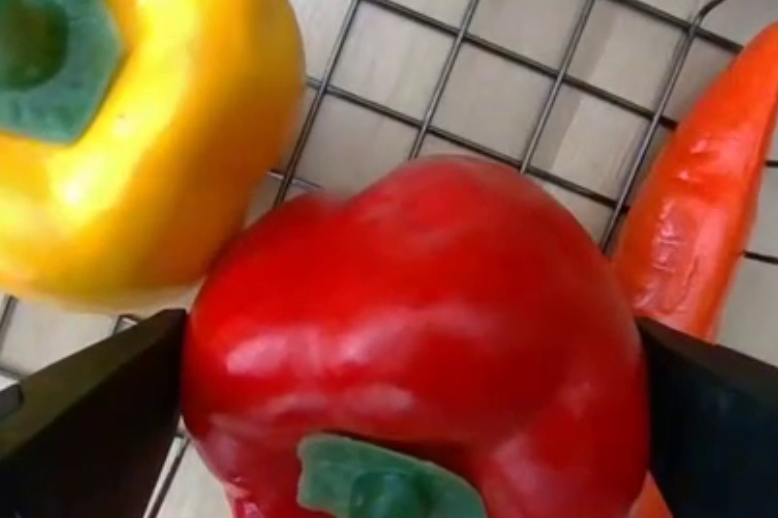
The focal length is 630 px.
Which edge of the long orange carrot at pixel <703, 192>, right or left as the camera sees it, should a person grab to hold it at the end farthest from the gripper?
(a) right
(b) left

a

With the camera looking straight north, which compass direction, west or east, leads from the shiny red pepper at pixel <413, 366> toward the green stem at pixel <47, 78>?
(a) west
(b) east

a

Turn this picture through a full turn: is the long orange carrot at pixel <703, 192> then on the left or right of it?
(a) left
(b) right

b

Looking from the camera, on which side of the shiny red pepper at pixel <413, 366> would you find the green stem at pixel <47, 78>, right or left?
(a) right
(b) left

b

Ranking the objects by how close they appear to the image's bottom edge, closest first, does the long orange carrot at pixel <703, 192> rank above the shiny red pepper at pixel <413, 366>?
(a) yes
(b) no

b

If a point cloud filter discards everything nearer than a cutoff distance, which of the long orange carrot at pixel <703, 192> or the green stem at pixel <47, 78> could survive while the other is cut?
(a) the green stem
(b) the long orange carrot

b

